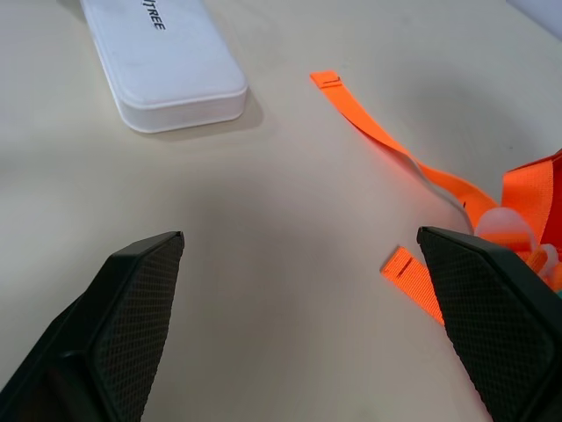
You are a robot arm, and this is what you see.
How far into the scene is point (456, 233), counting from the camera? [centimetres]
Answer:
About 8.9cm from the camera.
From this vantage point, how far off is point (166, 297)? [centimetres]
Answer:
8.7cm, roughly.
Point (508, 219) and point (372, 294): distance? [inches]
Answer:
Roughly 3.1in.
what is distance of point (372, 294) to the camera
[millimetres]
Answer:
Estimated at 183mm.
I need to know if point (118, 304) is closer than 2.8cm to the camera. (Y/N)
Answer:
N
